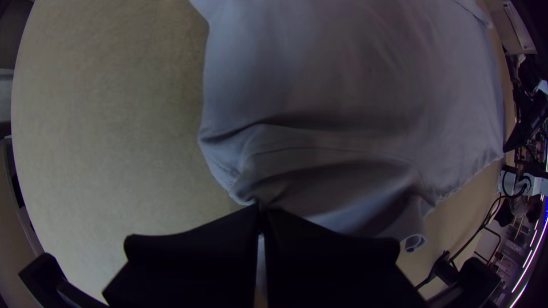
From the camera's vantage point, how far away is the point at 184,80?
116 mm

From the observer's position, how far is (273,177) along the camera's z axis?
0.390 ft

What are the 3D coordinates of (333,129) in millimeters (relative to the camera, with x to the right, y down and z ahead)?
(49, -18, 126)

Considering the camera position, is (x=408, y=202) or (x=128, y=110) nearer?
(x=128, y=110)

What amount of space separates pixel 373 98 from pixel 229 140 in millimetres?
108

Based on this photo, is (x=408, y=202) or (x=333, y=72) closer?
(x=333, y=72)

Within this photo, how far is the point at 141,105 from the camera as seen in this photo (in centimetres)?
11.5

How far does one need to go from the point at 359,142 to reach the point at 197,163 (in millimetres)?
114

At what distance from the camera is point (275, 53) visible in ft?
0.373

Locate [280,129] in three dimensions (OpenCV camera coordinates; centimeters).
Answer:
(1.2, -1.7, 12.0)

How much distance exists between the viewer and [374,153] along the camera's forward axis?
0.132 m

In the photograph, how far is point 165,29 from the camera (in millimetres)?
108

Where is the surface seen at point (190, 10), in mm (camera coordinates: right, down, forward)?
(-52, -106, 107)

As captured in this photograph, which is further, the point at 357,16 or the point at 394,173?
the point at 394,173

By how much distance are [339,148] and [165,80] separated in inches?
5.00

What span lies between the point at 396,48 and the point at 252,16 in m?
0.123

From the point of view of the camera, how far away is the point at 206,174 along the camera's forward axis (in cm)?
12.6

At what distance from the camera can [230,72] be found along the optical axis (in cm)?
11.4

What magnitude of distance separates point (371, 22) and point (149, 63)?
0.173m

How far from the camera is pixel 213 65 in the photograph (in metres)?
0.113

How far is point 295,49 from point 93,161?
175 millimetres
